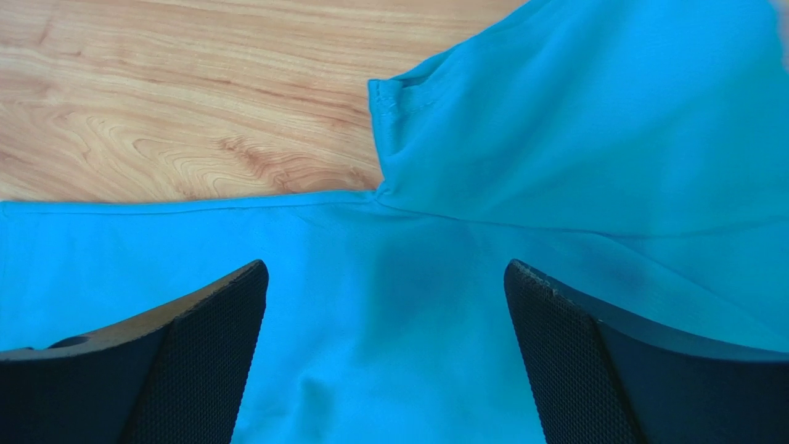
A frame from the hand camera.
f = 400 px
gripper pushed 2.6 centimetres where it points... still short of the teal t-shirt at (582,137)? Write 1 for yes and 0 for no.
1
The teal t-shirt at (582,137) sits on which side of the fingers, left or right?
right
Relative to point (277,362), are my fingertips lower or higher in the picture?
higher
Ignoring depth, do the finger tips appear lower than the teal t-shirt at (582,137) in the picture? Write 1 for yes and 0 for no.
1
